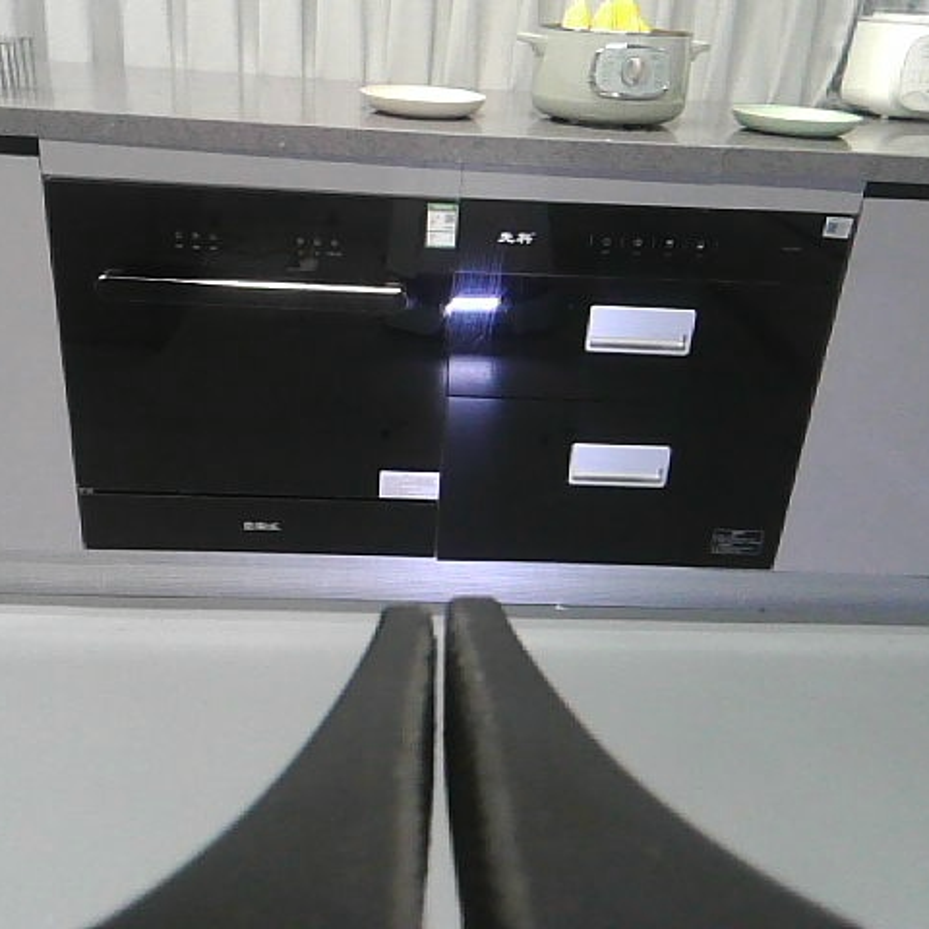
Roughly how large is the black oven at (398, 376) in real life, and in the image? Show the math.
Physical size ≈ 115.5 cm
Edges: (64, 362), (811, 395)
Size in the image = √((811 - 64)² + (395 - 362)²) = 748 px
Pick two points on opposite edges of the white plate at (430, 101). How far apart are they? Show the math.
Physical size ≈ 17.2 cm
Edges: (368, 101), (482, 101)
Size in the image = 482 - 368 = 114 px
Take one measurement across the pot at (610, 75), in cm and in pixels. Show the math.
Physical size ≈ 22.7 cm
Edges: (535, 73), (688, 79)
Size in the image = √((688 - 535)² + (79 - 73)²) = 153 px
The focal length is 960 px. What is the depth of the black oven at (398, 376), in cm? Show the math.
Depth = focal length · physical size / size in the image = 960 · 115.5 / 748 = 148.2 cm
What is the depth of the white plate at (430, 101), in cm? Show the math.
Depth = focal length · physical size / size in the image = 960 · 17.2 / 114 = 144.8 cm
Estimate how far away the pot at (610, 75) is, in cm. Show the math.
Depth = focal length · physical size / size in the image = 960 · 22.7 / 153 = 142.4 cm
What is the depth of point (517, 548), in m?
1.64
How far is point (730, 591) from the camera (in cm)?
169.1
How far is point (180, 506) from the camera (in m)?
1.57
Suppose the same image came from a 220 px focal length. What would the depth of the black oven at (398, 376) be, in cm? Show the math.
Depth = focal length · physical size / size in the image = 220 · 115.5 / 748 = 34.0 cm
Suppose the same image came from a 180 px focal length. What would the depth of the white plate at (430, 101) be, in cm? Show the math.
Depth = focal length · physical size / size in the image = 180 · 17.2 / 114 = 27.2 cm
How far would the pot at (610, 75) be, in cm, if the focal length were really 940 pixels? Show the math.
Depth = focal length · physical size / size in the image = 940 · 22.7 / 153 = 139.5 cm
